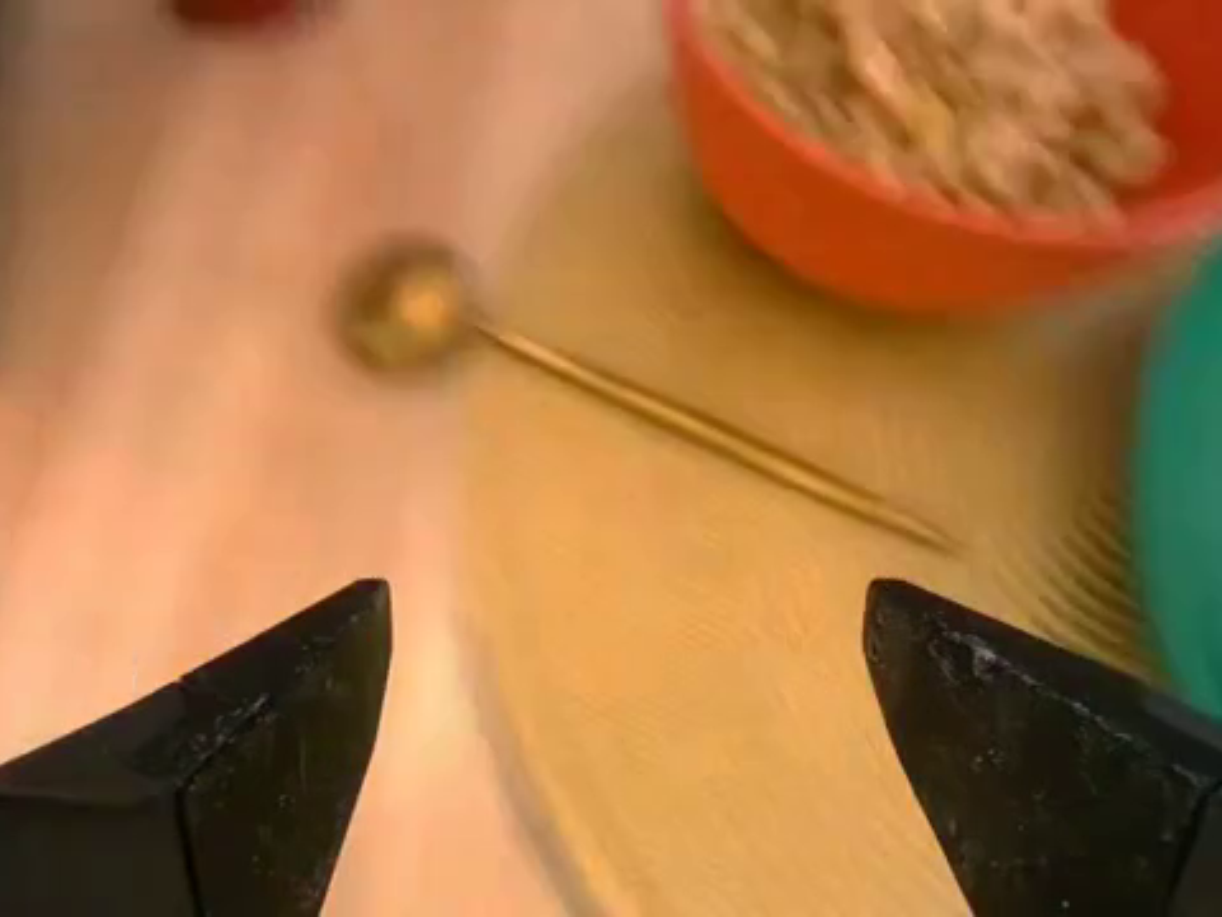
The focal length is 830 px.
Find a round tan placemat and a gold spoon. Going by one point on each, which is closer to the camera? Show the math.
Round tan placemat: pixel (668, 587), depth ≈ 21.7 cm
Gold spoon: pixel (413, 317), depth ≈ 25.1 cm
Depths: 21.7 < 25.1
Closer: round tan placemat
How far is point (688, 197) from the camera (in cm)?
26.9
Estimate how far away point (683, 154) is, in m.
0.277
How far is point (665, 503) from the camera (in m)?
0.226
